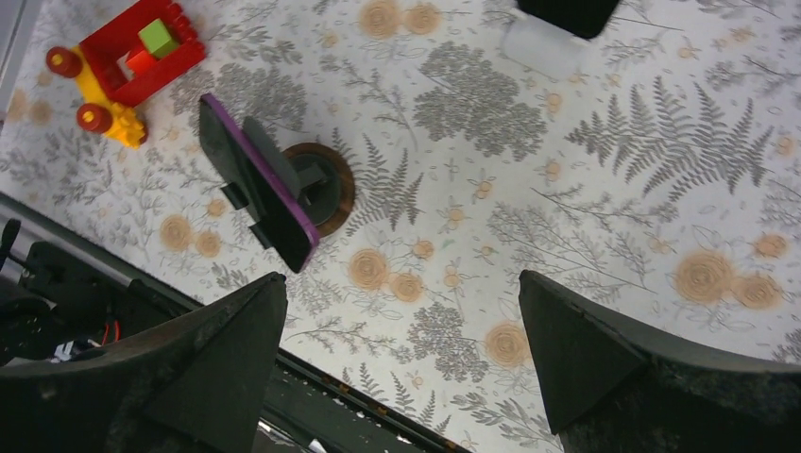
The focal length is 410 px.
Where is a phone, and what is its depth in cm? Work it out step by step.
Pixel: (257, 192)
Edge pixels: (199, 113), (307, 261)
Size in the image = sqrt((307 - 199)^2 + (261 - 113)^2) = 183 px
Real size: about 14.5 cm
Distance = focal length * real size / size in the image = 410 * 14.5 / 183 = 32.5 cm
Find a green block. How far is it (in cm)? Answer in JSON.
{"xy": [160, 42], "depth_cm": 39.5}
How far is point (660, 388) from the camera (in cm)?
6.7
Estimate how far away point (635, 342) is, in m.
0.082
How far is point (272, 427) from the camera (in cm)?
41.7
